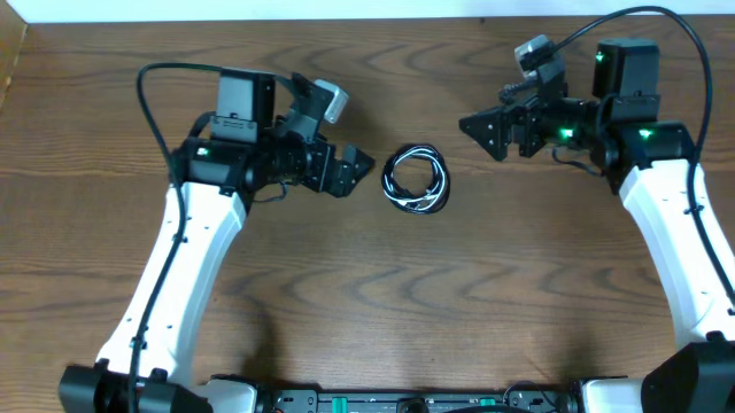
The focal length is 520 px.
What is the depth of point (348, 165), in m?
0.64
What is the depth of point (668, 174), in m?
0.49
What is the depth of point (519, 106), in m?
0.63
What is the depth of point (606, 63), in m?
0.56
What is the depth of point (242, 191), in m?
0.51
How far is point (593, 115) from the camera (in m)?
0.60
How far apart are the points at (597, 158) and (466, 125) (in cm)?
18.7
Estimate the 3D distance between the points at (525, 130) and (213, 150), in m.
0.37
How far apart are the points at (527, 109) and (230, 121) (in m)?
0.34
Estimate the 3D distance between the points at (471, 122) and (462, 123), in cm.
1.8
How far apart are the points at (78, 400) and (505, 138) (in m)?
0.51
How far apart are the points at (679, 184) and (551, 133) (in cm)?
17.9
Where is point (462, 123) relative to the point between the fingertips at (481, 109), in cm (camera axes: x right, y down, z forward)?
-3.3, 2.4, -3.2
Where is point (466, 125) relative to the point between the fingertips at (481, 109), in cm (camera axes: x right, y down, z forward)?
-2.8, 2.8, -3.7
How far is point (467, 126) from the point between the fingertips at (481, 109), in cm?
5.5
